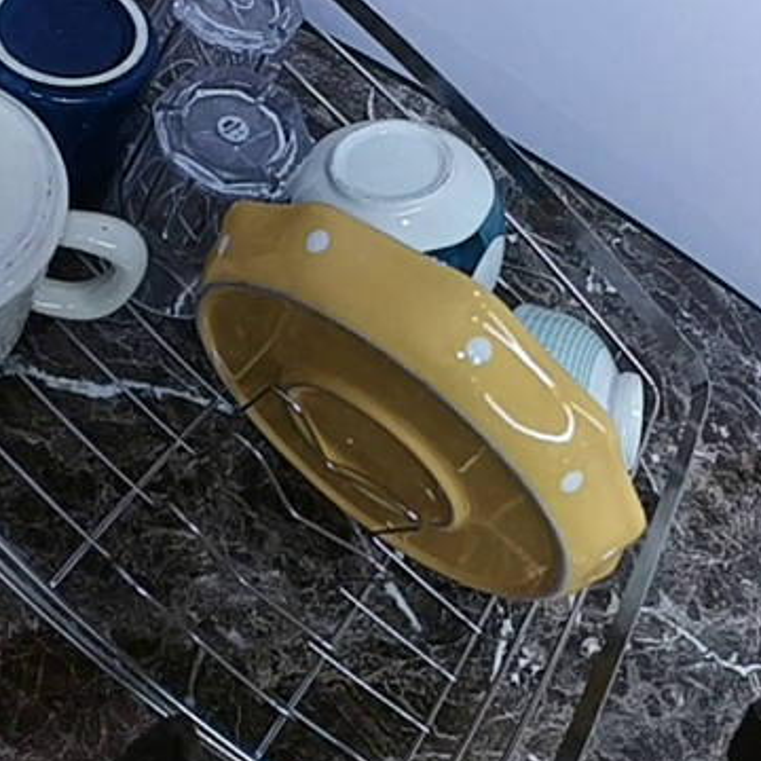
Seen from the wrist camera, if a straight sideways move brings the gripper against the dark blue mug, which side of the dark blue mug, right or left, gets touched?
Right.

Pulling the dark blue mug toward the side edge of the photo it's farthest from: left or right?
Right.

